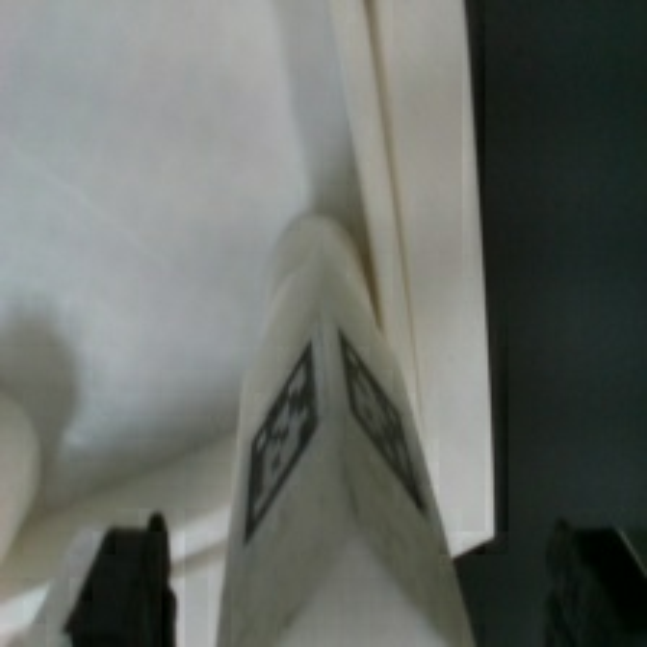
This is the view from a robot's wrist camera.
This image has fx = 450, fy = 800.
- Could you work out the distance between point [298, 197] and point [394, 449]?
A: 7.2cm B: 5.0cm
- A
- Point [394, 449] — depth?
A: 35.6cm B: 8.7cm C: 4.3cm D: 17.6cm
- B
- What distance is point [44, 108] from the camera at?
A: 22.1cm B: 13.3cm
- B
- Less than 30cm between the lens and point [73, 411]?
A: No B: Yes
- B
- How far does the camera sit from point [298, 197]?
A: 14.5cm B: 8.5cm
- A
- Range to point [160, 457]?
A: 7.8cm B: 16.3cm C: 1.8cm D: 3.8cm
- B
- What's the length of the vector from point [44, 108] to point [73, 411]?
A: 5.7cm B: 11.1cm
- A
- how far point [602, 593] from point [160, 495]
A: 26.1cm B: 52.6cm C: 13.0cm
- C
